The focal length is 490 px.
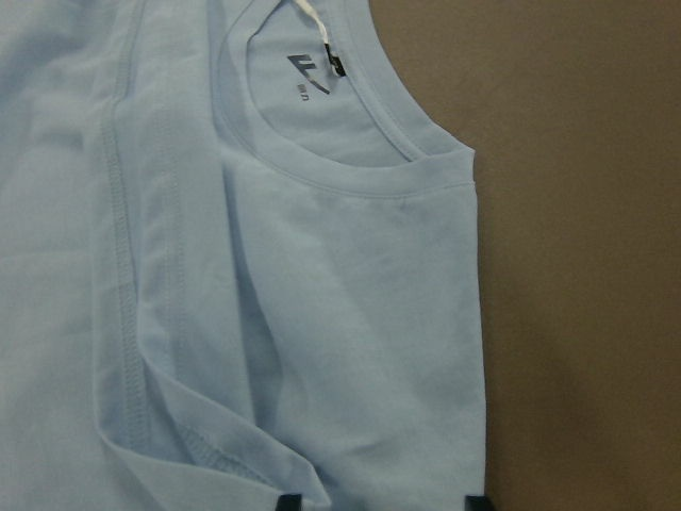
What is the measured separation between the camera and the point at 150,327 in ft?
0.738

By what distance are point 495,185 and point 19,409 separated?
0.783 ft

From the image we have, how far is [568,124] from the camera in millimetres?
241

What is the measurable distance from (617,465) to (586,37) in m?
0.212

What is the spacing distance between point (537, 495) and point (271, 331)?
0.122 meters

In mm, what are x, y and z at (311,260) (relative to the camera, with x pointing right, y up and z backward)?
(-14, -3, -228)

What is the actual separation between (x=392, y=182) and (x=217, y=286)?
3.81 inches

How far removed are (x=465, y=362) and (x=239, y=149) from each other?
0.155 meters

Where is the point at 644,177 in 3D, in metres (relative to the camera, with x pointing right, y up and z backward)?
(0.138, 0.035, -0.225)

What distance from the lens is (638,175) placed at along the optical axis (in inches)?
8.88

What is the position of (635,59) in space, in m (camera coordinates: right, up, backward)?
(0.151, 0.100, -0.252)

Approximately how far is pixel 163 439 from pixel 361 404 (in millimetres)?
84

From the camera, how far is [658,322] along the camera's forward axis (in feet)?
0.651

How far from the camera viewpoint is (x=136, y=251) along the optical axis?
0.242 meters

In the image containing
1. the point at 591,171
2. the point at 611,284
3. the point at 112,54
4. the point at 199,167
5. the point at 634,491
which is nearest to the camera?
the point at 634,491

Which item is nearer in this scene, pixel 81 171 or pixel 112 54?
pixel 81 171

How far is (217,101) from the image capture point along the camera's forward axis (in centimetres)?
27.5

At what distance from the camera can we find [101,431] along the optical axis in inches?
8.21

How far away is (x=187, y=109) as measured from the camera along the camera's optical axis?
27.5 centimetres

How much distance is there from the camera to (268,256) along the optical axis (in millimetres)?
232

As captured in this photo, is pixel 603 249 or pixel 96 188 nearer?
pixel 603 249

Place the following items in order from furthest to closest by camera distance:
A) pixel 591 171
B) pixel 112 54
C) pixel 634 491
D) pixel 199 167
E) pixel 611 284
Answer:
pixel 112 54 > pixel 199 167 > pixel 591 171 > pixel 611 284 > pixel 634 491

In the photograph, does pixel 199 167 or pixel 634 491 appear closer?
pixel 634 491
